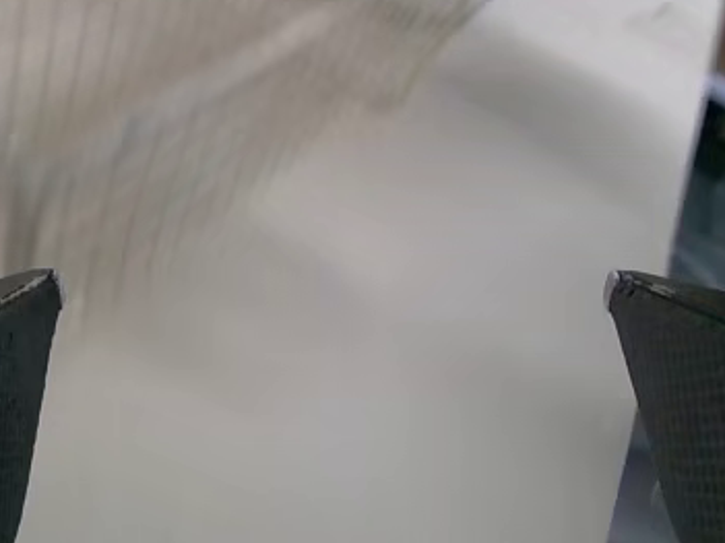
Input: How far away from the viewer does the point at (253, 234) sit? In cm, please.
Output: Somewhere near 28.4 cm.
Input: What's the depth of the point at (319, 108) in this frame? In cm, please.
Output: The point at (319, 108) sits about 34.2 cm away.
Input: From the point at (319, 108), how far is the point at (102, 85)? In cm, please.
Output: It comes to 9.2 cm.
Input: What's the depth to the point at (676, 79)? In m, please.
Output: 0.486 m.
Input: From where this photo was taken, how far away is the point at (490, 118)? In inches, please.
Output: Its depth is about 15.2 in.
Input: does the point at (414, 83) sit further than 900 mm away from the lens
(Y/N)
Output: N
